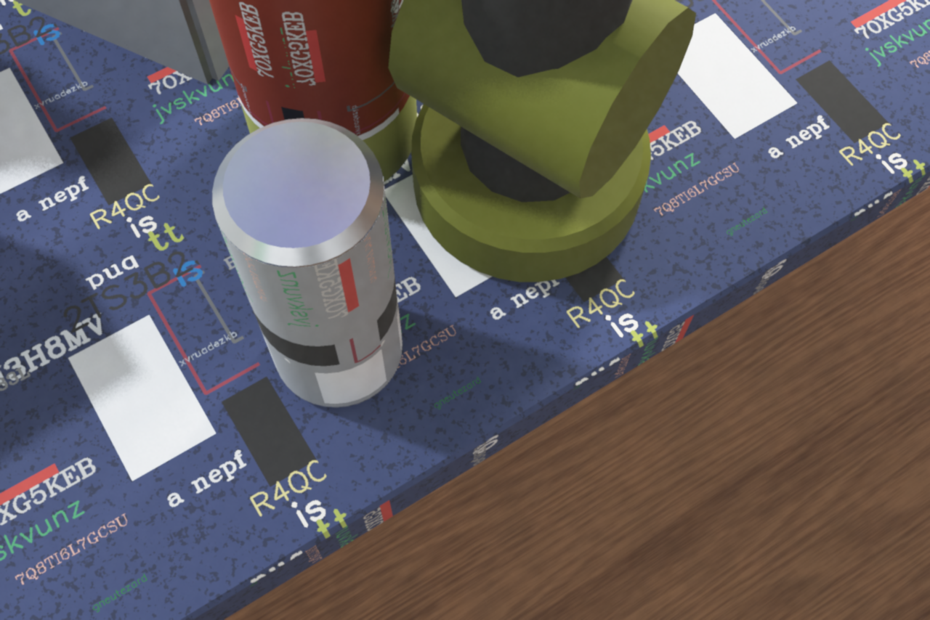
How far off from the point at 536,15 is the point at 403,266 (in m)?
0.16

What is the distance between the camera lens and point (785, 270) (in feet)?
1.63

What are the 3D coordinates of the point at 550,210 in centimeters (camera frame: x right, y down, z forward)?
(3.5, -4.0, 44.5)

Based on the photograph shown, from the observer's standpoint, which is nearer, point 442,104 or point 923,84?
point 442,104

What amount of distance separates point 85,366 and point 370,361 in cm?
12.8

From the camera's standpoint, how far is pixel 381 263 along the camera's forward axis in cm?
36.1

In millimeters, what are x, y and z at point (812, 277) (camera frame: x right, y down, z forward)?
(486, -45, 1530)

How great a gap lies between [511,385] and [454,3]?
158mm

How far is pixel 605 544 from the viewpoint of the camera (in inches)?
54.00

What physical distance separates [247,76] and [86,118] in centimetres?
12.3

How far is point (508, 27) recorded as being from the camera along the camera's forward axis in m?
0.35

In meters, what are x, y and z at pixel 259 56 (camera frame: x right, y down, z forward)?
(-0.076, -0.093, 0.402)

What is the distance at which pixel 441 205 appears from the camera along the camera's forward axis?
44.8 cm

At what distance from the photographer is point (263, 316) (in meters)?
0.38

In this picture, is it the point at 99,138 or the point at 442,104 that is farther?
the point at 99,138

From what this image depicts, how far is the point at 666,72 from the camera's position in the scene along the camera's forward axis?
40.4 cm

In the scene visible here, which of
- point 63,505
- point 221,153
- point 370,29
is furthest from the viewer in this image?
point 221,153

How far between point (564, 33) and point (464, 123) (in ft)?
0.23

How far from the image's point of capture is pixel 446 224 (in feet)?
1.48

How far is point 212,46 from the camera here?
494 mm

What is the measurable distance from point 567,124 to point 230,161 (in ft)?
0.37

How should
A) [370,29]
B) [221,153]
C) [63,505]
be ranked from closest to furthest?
[370,29] < [63,505] < [221,153]
